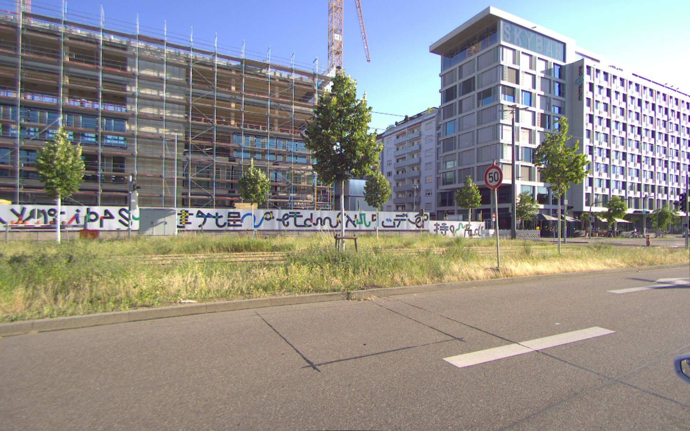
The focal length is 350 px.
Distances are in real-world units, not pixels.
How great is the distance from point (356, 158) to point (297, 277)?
4175 millimetres

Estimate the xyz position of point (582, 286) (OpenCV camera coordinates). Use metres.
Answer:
(5.25, 1.48, 7.92)

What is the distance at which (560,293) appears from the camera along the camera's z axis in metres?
7.16

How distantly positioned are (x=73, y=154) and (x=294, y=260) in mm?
17774

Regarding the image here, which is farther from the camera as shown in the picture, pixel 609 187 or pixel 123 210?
pixel 609 187

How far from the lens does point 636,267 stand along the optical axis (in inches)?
448

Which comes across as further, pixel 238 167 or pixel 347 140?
pixel 238 167

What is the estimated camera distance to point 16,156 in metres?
33.7

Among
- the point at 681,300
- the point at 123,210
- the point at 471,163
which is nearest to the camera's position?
the point at 681,300

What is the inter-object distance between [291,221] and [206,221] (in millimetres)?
8413

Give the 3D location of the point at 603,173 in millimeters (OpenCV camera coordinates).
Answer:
(49240, -8240, 68114)

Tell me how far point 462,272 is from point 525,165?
59804 millimetres

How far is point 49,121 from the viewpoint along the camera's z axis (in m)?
33.4

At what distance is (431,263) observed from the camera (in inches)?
376

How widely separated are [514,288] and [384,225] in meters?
33.4

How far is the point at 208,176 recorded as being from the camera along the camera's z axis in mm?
40020

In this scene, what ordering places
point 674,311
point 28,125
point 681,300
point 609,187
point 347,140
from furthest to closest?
point 609,187 → point 28,125 → point 347,140 → point 681,300 → point 674,311

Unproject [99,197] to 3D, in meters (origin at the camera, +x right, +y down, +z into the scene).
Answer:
(-25.69, -2.02, 36.59)

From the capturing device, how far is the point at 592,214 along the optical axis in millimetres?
60365

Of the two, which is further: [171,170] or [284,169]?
[284,169]

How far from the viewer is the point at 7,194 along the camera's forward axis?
33354mm

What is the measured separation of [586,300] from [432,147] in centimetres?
7500

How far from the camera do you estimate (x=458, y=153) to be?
6520 cm
